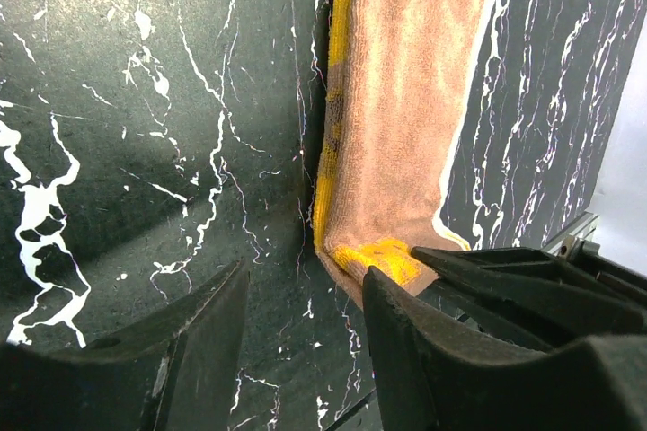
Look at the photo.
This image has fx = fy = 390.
Would the gripper still be short of the brown towel @ [403, 40] after advancing 30 cm in the direction it points? Return a boolean. Answer: False
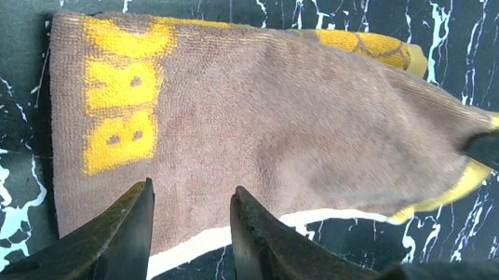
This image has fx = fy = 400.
Would the gripper still be short of the brown towel @ [211, 107] after advancing 10 cm in the direction it points? Return a boolean. Answer: False
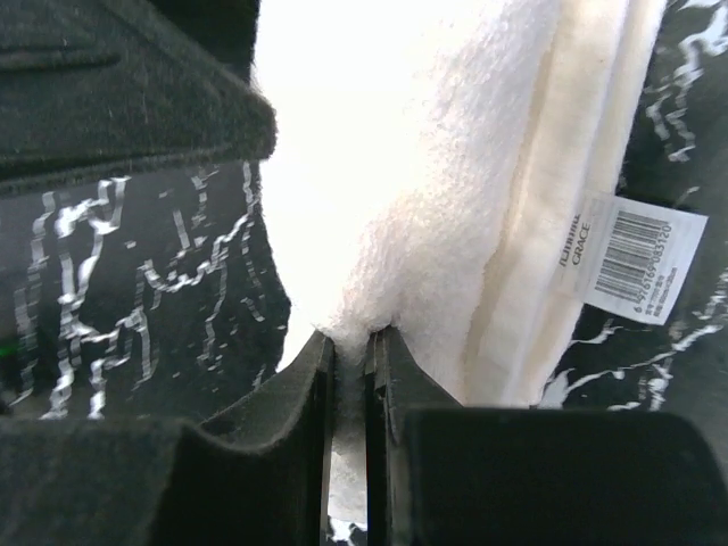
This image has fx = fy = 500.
Would the gripper still be short of the tag @ [631, 243] after advancing 2.5 cm in the direction it points? Return a boolean. Answer: False
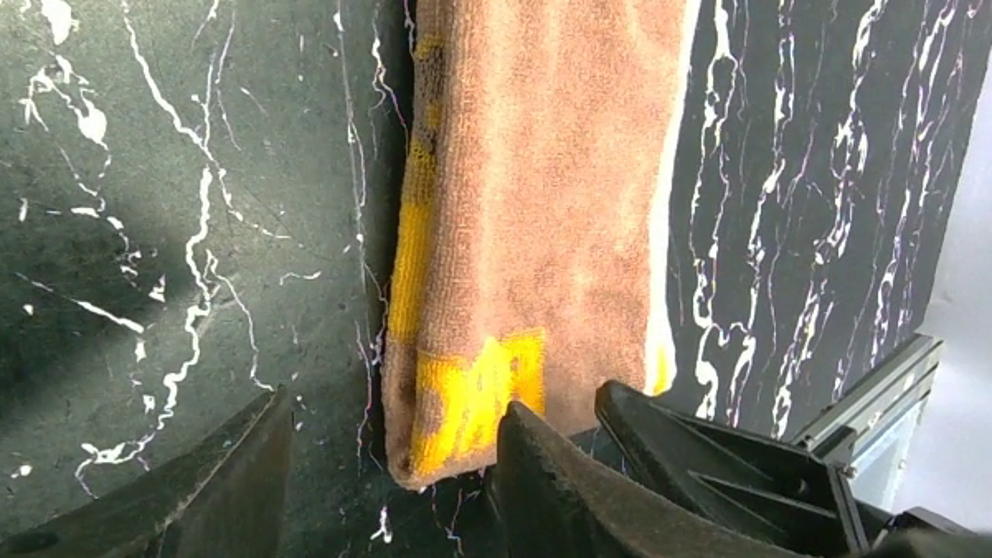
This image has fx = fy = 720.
Would the gripper still be short of the brown towel @ [555, 14] after advancing 30 cm in the direction it points? Return a boolean. Answer: False
